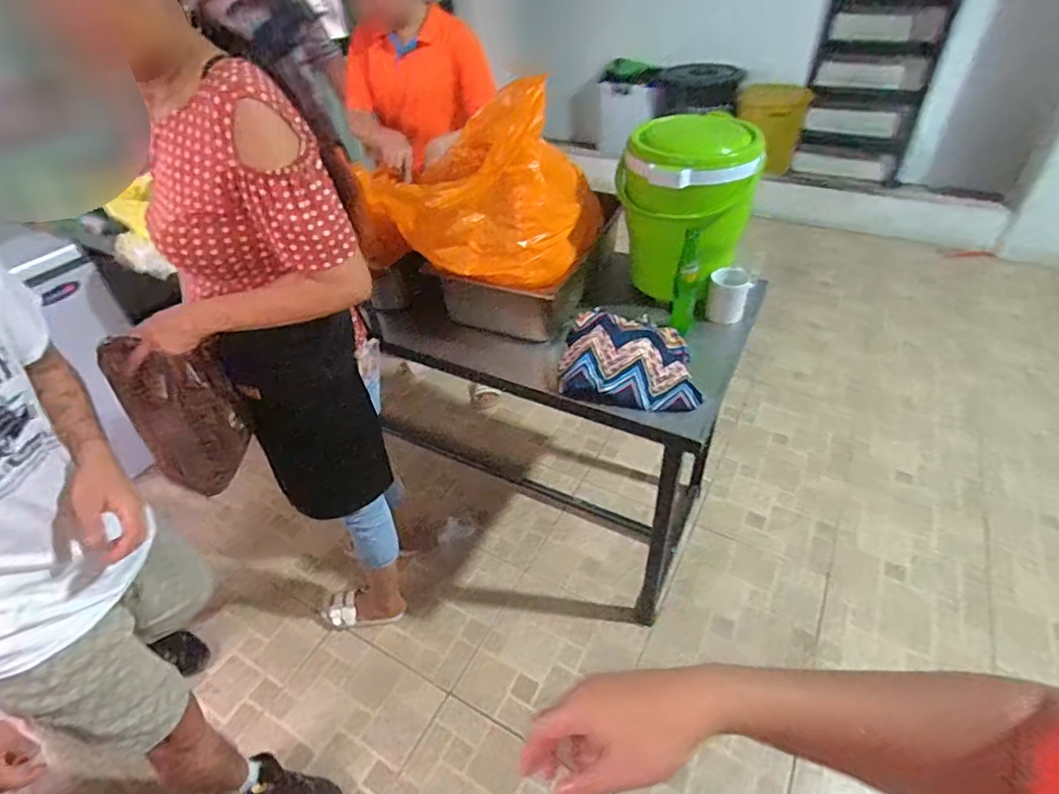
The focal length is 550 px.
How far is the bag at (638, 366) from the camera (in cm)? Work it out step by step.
Edges: (557, 367), (702, 396)
True span ~ 29.7 cm
Span in pixels = sqrt((702 - 557)**2 + (396 - 367)**2) = 148 px
Distance = focal length * true span / span in pixels = 550 * 29.7 / 148 = 110.4 cm
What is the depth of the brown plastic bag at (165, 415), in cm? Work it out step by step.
Edges: (127, 335), (218, 495)
True span ~ 31.7 cm
Span in pixels = sqrt((218 - 127)**2 + (495 - 335)**2) = 184 px
Distance = focal length * true span / span in pixels = 550 * 31.7 / 184 = 94.8 cm
